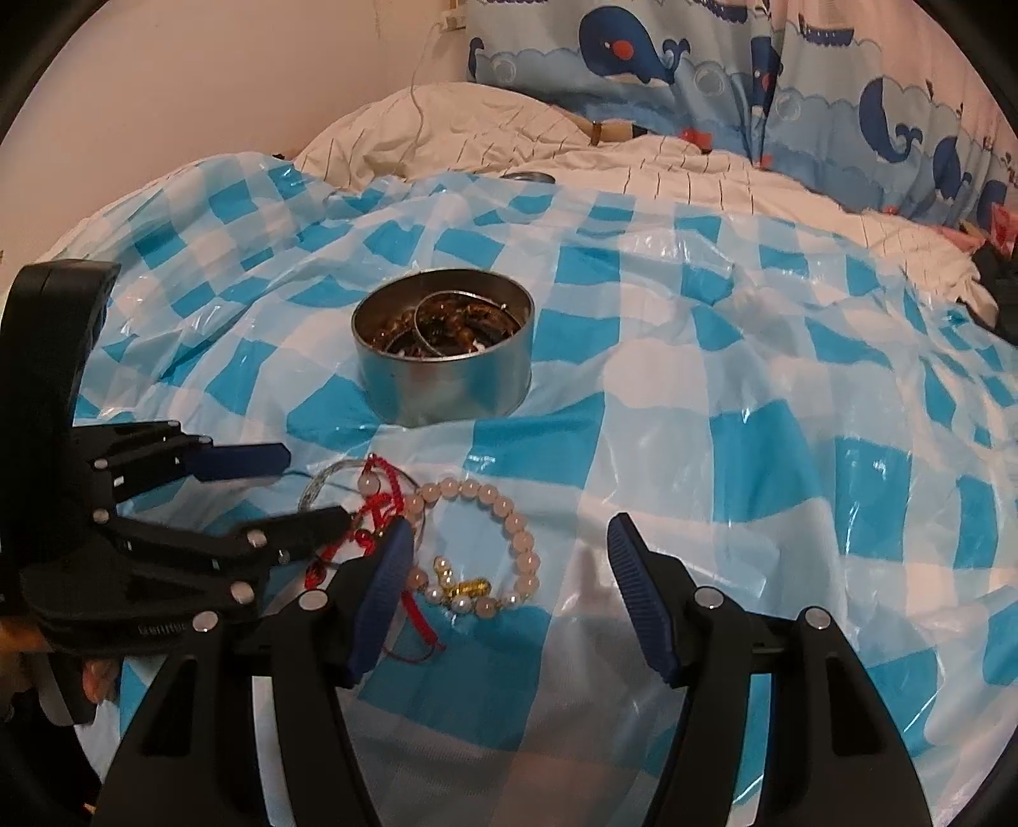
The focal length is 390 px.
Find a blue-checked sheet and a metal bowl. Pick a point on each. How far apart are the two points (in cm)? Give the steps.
Blue-checked sheet: pixel (744, 383), depth ≈ 17.3 cm
Metal bowl: pixel (411, 392), depth ≈ 18.0 cm
Gap across the image ≈ 16.5 cm
Depth gap = 18.0 - 17.3 = 0.7 cm
Straight-line distance = √(gap across the image² + depth gap²) = √(16.5² + 0.7²) = 16.5 cm
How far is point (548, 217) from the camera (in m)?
0.440
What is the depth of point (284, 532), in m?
0.124
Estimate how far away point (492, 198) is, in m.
0.456
